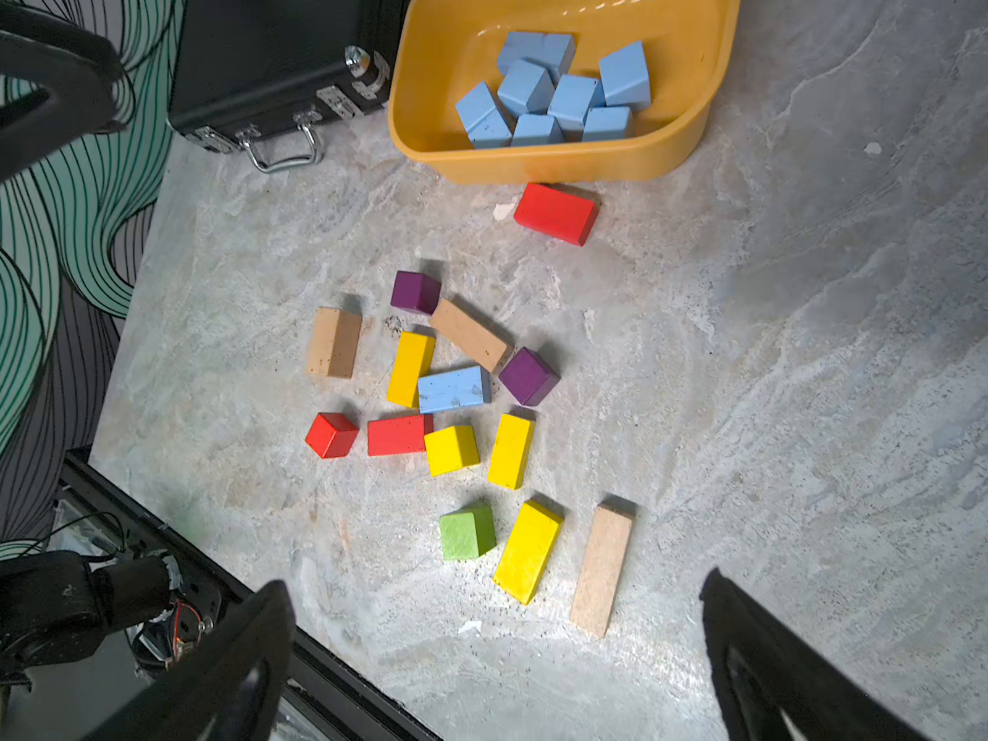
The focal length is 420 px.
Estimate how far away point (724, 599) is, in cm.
8.9
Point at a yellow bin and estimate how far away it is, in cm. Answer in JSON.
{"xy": [454, 32], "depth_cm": 37.8}
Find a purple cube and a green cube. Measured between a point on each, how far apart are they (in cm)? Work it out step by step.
Purple cube: at (524, 376), depth ≈ 30.1 cm
Green cube: at (467, 526), depth ≈ 30.7 cm
Gap across the image ≈ 11.1 cm
Depth gap = 30.7 - 30.1 = 0.6 cm
Distance = √(gap across the image² + depth gap²) = √(11.1² + 0.6²) = 11.1 cm
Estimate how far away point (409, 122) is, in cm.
35.3
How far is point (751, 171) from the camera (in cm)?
28.4
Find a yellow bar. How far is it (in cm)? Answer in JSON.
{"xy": [413, 359], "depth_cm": 36.2}
